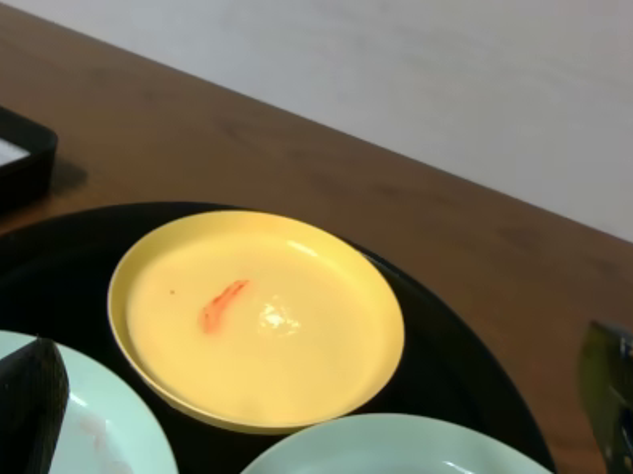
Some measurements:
Left or right of the claw is the yellow plate near (255, 316)?
=> Left
How far ahead of the fingertips is the yellow plate near (255, 316), measured along the gripper's pointing direction? Answer in millimeters.
=> 199 mm
